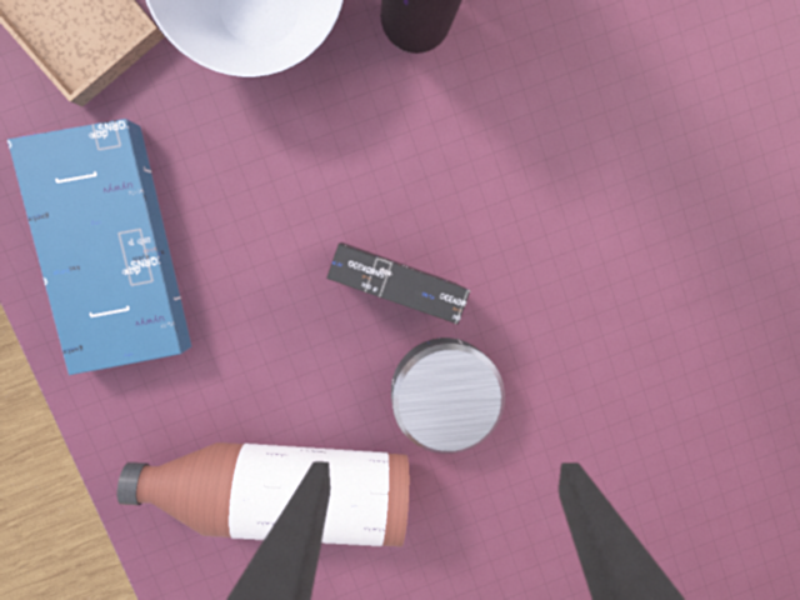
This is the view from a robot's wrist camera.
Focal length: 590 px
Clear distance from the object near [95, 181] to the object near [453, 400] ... 15.7 centimeters
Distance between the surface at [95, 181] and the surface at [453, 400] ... 29.8 centimeters
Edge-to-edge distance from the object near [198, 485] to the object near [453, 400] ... 1.1 centimeters
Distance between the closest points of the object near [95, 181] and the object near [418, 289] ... 11.6 centimeters
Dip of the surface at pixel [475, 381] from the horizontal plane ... 0°
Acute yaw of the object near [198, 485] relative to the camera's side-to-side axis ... 5°
